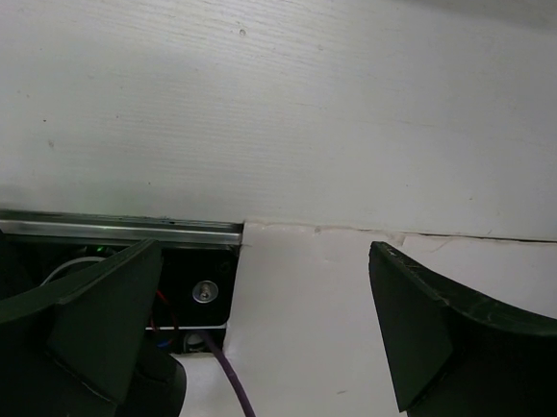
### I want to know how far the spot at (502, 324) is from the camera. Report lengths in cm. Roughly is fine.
7 centimetres

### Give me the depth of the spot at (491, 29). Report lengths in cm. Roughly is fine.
28 centimetres

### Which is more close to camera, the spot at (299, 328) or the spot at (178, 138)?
the spot at (178, 138)

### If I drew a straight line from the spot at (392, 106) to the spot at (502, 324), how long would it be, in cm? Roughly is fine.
24 centimetres

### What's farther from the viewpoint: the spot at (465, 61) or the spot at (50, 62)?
the spot at (465, 61)

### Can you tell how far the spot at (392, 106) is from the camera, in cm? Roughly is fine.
29 centimetres

